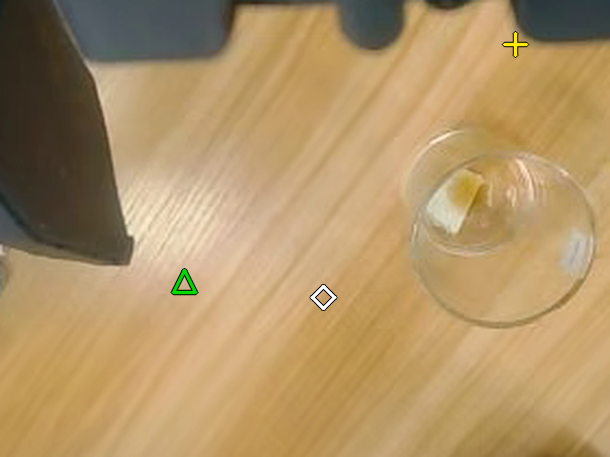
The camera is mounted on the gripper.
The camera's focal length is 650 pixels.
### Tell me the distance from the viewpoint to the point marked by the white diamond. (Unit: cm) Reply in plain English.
It's 34.5cm away.

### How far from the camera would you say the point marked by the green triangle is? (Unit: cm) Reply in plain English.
I'd estimate 34.7cm.

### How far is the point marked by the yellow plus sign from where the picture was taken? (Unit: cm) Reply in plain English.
Its depth is about 30.0cm.

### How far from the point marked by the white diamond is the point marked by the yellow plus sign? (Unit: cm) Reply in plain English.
About 16.2cm, straight-line.

